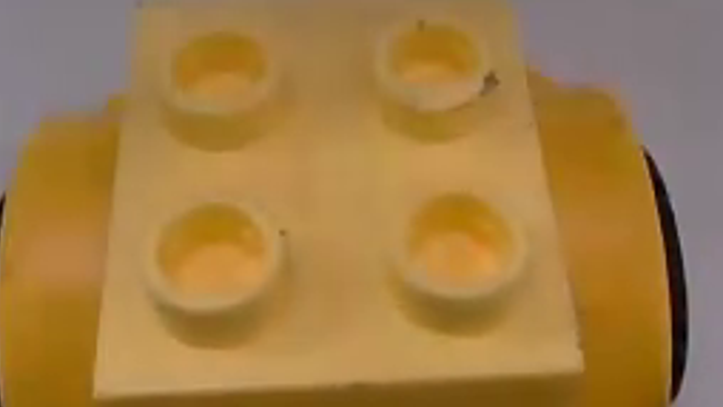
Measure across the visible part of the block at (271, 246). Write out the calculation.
Actual size ≈ 3.2 cm
Endpoints: (107, 252), (560, 238)
Size in pixels = √((560 - 107)² + (252 - 238)²) = 453 px
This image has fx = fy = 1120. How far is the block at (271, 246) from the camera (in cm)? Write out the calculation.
Distance from the camera = focal length · actual size / size in pixels = 1120 · 3.2 / 453 = 7.9 cm
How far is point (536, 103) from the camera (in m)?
0.103
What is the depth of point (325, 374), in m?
0.072
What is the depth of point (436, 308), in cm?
7.3
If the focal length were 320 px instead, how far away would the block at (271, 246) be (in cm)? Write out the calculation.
Distance from the camera = focal length · actual size / size in pixels = 320 · 3.2 / 453 = 2.3 cm
